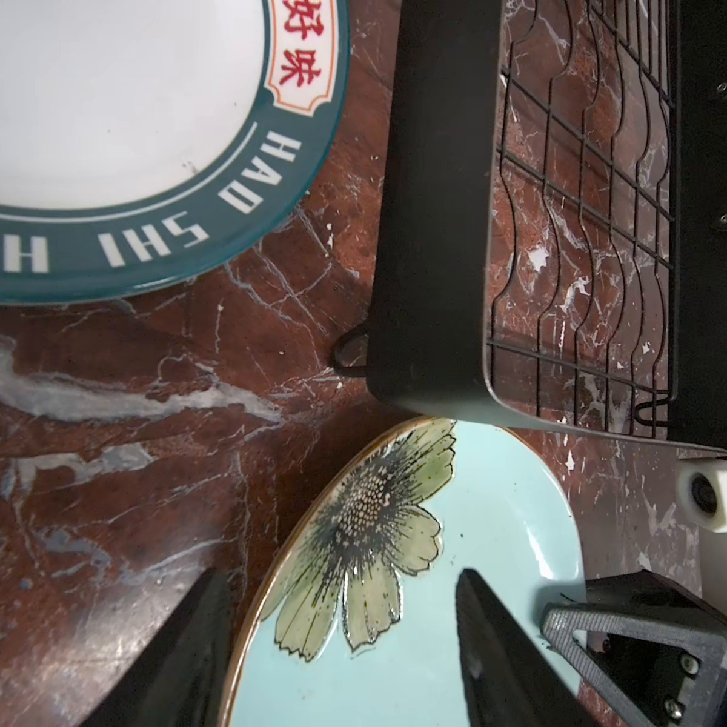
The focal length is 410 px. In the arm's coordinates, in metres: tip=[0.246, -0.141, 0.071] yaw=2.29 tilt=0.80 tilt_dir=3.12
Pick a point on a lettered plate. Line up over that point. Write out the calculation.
Lettered plate: at (12, 149)
Going straight down, the gripper lands at: (277, 546)
Offset right in the picture ~ -0.071 m
Offset up in the picture ~ 0.104 m
Picture right, in the arm's axes = (cos(yaw), sin(yaw)) = (cos(2.29), sin(2.29)) = (-0.659, 0.752)
Picture up, in the arm's axes = (-sin(yaw), cos(yaw)) = (-0.752, -0.659)
Move = offset right * picture right + offset up * picture up = -0.071 * (-0.659, 0.752) + 0.104 * (-0.752, -0.659) = (-0.031, -0.122) m
Goal = tip + move = (0.246, -0.141) + (-0.031, -0.122) = (0.215, -0.263) m
Length of the move = sqrt((-0.031)**2 + (-0.122)**2) = 0.126 m
Lined up before moving (within 0.02 m)? 0.126 >= 0.02, so no
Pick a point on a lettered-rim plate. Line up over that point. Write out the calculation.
Lettered-rim plate: at (182, 225)
Going straight down, the gripper lands at: (277, 546)
Offset right in the picture ~ -0.031 m
Offset up in the picture ~ 0.091 m
Picture right, in the arm's axes = (cos(yaw), sin(yaw)) = (cos(2.29), sin(2.29)) = (-0.659, 0.752)
Picture up, in the arm's axes = (-sin(yaw), cos(yaw)) = (-0.752, -0.659)
Move = offset right * picture right + offset up * picture up = -0.031 * (-0.659, 0.752) + 0.091 * (-0.752, -0.659) = (-0.048, -0.083) m
Goal = tip + move = (0.246, -0.141) + (-0.048, -0.083) = (0.198, -0.224) m
Length of the move = sqrt((-0.048)**2 + (-0.083)**2) = 0.096 m
Lined up before moving (within 0.02 m)? 0.096 >= 0.02, so no
